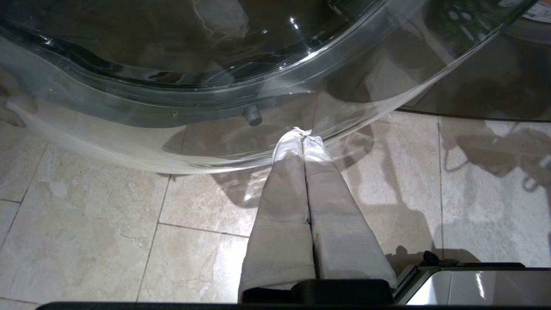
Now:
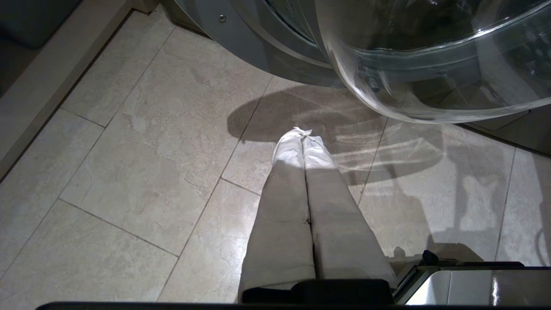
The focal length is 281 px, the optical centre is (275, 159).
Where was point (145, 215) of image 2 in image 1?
[85, 285]
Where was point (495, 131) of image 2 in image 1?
[415, 106]
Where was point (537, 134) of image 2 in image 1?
[450, 102]
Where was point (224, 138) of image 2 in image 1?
[153, 181]
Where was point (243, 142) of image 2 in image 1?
[174, 179]
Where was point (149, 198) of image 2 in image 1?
[86, 265]
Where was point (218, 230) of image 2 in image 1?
[167, 278]
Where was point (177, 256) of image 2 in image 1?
out of view
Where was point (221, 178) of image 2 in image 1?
[159, 223]
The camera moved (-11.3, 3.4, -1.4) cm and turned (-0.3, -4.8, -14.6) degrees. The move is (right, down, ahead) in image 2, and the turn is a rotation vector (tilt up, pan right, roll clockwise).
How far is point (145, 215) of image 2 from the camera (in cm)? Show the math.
Same point in image 1: (85, 285)
Lens distortion: small
Without the rotation = (85, 285) rotated by (0.3, 4.8, 14.6) degrees = (94, 230)
Parallax in x = 94 - 145 = -51 px
Pixels from centre = 94 - 275 = -181 px
Depth = (focal length * move right - pixels from centre * move ahead) / parallax = (281 * (-11.3) - (-181) * (-1.4)) / (-51) = (-3175.3 - 253.4) / (-51) = -3428.7 / (-51) = 67.2 cm
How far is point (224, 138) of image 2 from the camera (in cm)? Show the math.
Same point in image 1: (153, 181)
Lens distortion: small
Without the rotation = (153, 181) rotated by (0.3, 4.8, 14.6) degrees = (178, 151)
Parallax in x = 178 - 224 = -46 px
Pixels from centre = 178 - 275 = -97 px
Depth = (focal length * move right - pixels from centre * move ahead) / parallax = (281 * (-11.3) - (-97) * (-1.4)) / (-46) = (-3175.3 - 135.8) / (-46) = -3311.1 / (-46) = 72.0 cm
